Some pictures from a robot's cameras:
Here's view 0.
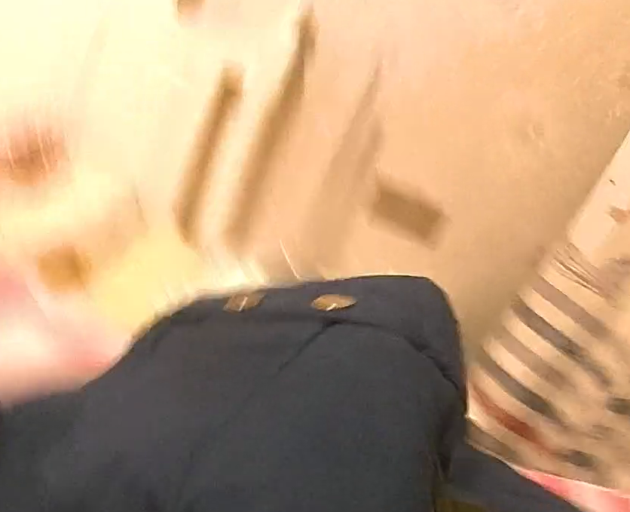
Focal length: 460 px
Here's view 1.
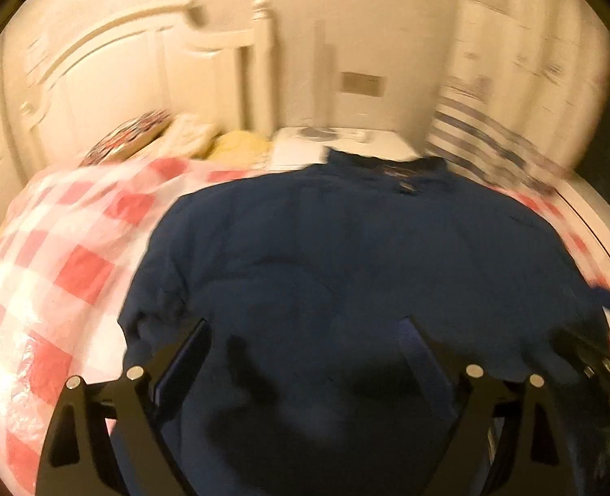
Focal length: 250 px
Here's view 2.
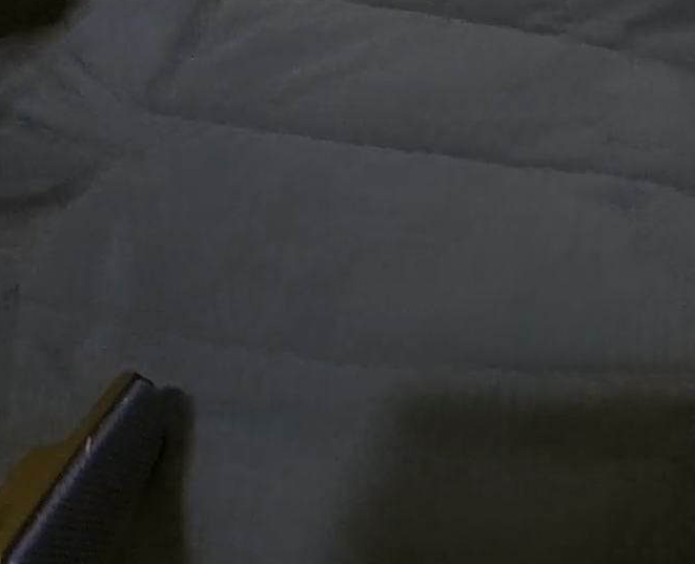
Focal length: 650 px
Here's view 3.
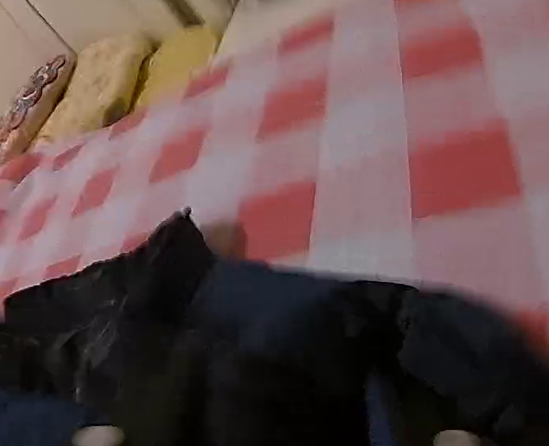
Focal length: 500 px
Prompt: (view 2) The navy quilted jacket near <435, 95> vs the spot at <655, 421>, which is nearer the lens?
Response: Closer: the spot at <655, 421>

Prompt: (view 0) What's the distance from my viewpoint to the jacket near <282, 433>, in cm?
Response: Estimated at 8.6 cm.

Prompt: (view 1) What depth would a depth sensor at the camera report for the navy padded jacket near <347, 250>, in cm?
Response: Close to 17.9 cm.

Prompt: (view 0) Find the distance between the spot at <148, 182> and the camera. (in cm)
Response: Close to 100.8 cm.

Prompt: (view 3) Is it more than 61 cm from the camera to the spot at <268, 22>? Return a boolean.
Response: True

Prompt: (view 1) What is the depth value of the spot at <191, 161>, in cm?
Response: Somewhere near 37.2 cm.

